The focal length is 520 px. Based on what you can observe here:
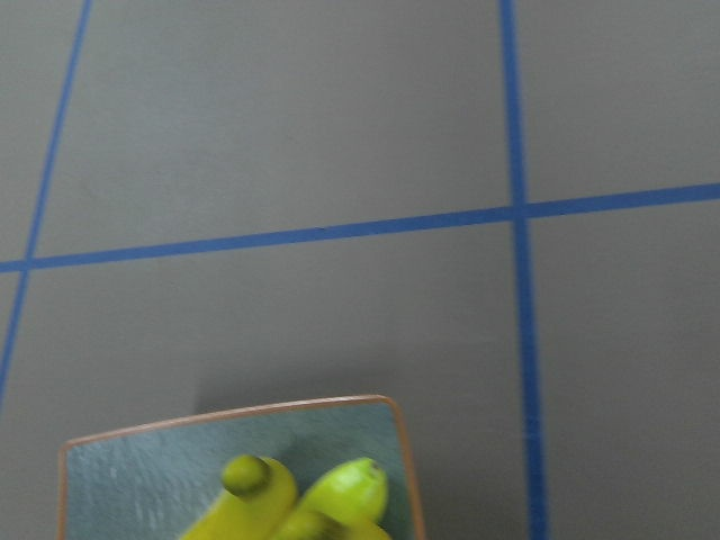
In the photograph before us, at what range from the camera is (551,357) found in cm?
30.7

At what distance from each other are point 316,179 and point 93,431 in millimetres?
247

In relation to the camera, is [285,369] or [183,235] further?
[183,235]

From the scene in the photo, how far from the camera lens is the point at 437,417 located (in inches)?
12.45

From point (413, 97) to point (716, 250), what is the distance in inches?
8.58

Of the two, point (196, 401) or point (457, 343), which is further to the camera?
point (196, 401)

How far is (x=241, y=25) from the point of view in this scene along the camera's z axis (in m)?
0.452

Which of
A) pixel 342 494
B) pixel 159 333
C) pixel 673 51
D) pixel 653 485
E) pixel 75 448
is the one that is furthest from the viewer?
pixel 159 333

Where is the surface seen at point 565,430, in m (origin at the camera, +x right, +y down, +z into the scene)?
(0.116, 0.089, 0.295)

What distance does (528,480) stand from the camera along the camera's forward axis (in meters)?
0.293

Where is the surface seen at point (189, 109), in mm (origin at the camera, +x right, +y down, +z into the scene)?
(-144, -138, 442)

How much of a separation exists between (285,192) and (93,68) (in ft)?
0.844

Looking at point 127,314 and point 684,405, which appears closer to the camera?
point 684,405

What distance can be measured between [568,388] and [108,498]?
27.4 centimetres

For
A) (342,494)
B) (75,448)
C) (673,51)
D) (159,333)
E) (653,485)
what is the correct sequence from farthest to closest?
(159,333)
(673,51)
(75,448)
(653,485)
(342,494)

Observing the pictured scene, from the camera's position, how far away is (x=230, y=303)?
379mm

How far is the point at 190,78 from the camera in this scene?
452mm

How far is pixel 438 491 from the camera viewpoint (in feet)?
1.001

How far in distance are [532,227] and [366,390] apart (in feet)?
0.486

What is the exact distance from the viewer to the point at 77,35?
0.513 m

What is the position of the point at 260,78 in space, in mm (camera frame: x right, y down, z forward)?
(-82, -160, 429)

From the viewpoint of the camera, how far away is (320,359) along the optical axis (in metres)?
0.348

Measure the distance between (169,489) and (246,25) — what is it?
1.215ft
